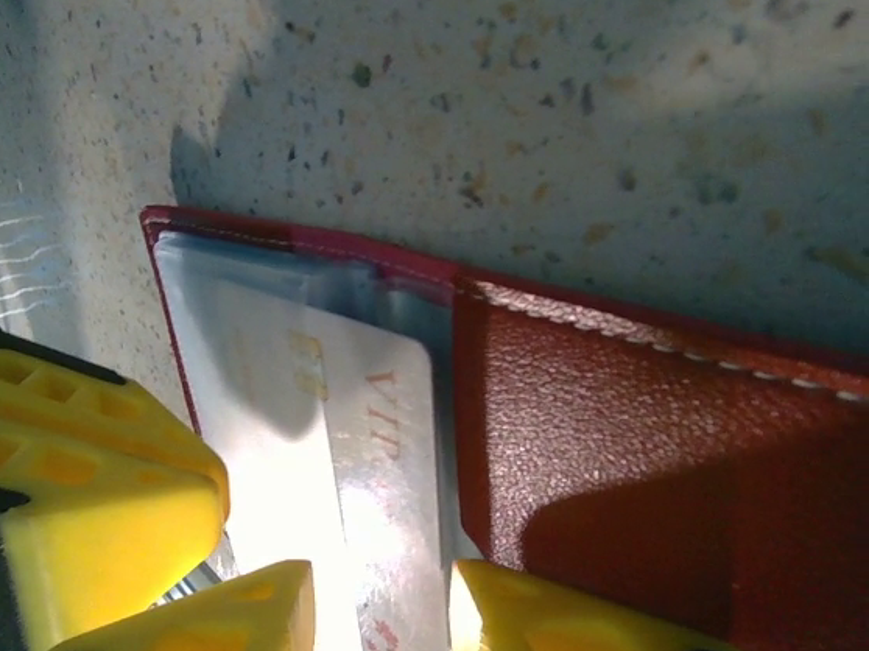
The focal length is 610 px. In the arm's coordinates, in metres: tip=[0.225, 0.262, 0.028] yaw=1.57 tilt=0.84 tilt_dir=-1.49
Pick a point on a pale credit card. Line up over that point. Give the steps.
Pale credit card: at (341, 435)
Going straight down, the gripper lands at: (430, 553)
Error right in the picture ≈ -0.020 m
Error up in the picture ≈ 0.013 m
Picture right, in the arm's axes = (cos(yaw), sin(yaw)) = (cos(1.57), sin(1.57)) = (0.001, 1.000)
Picture up, in the arm's axes = (-sin(yaw), cos(yaw)) = (-1.000, 0.001)
Move = error right × picture right + error up × picture up = -0.020 × (0.001, 1.000) + 0.013 × (-1.000, 0.001) = (-0.013, -0.020) m
Goal = tip + move = (0.225, 0.262) + (-0.013, -0.020) = (0.212, 0.242) m
Length of the move = √((-0.013)² + (-0.020)²) = 0.024 m
Lined up before moving (within 0.02 m)? 0.024 ≥ 0.02, so no
